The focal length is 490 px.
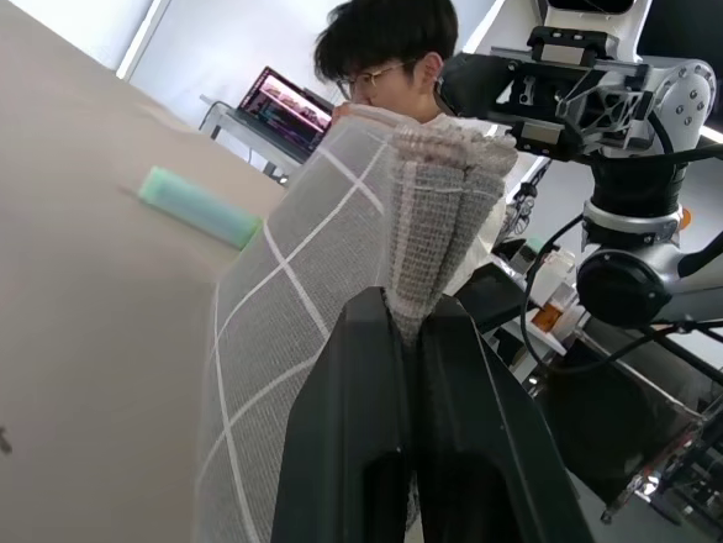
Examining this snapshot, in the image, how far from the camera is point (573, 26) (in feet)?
0.783

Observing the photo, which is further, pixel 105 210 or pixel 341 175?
pixel 105 210

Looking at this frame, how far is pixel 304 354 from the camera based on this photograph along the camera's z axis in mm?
147

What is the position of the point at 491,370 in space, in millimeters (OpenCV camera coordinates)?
(18, 13, 66)

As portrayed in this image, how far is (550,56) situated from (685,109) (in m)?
0.111

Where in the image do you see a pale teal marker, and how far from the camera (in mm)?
[201, 207], 346 mm

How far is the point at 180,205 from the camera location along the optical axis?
1.108 ft

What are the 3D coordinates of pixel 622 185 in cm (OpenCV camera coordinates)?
(18.0, -5.9, 33.6)

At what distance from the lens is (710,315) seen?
0.357 meters

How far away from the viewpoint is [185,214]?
1.117 feet

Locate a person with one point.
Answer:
(391, 40)

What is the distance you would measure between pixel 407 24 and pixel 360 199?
2.490 ft

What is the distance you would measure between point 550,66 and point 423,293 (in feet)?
0.697

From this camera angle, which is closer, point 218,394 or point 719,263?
point 218,394

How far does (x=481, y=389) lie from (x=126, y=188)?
0.331 meters

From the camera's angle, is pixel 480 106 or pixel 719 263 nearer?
pixel 480 106

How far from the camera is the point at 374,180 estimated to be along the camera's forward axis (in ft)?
0.595

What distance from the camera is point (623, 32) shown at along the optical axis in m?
0.238

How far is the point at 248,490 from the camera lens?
0.422ft
